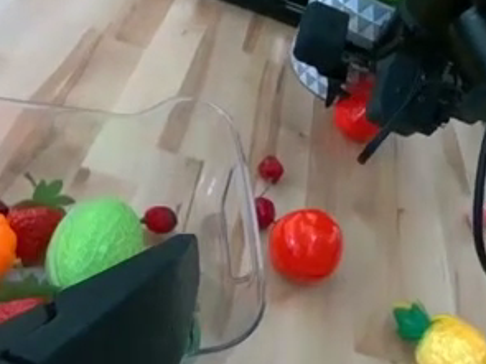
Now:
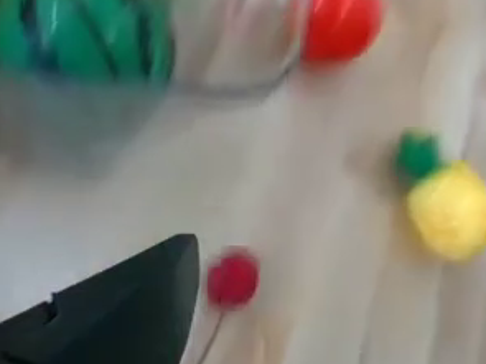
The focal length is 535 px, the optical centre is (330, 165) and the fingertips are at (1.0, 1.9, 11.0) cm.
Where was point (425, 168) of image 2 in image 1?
[420, 330]
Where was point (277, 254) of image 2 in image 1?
out of view
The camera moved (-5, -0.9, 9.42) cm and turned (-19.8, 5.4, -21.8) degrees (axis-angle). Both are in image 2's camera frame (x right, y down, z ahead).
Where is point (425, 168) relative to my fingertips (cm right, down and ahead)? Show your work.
In image 1: (420, 330)
Lens distortion: small
With the camera's turn undone = (420, 330) rotated by (19.8, -5.4, 21.8) degrees = (336, 155)
Disparity in x = 336 − 425 = -89 px
Pixels from centre = 336 − 330 = 6 px
Depth = (focal length × move right − pixels from centre × move ahead) ÷ disparity = (535 × (-5) − 6 × 9.42) ÷ (-89) = (-2675 − 56.52) ÷ (-89) = -2731.52 ÷ (-89) = 30.7 cm
Right of the camera = (x − centre x) × depth ÷ focal length = (425 − 330) × 30.7 ÷ 535 = 5.5 cm
Down from the camera = (y − centre y) × depth ÷ focal length = (168 − 165) × 30.7 ÷ 535 = 0.2 cm
Offset = (right, down, depth) − fingertips = (5.5, 0.2, 30.7) − (1.0, 1.9, 11.0) = (4.5, -1.7, 19.7) cm
Between the fingers? no
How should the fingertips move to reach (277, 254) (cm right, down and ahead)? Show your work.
In image 1: out of view, so can't triangulate
Depth ≈ 25.5 cm
Right of the camera = (x − centre x) × depth ÷ focal length = (277 − 330) × 25.5 ÷ 535 = -2.5 cm
Down from the camera = (y − centre y) × depth ÷ focal length = (254 − 165) × 25.5 ÷ 535 = 4.2 cm
Offset = (right, down, depth) − fingertips = (-2.5, 4.2, 25.5) − (1.0, 1.9, 11.0) = (-3.5, 2.3, 14.5) cm
Between the fingers? no
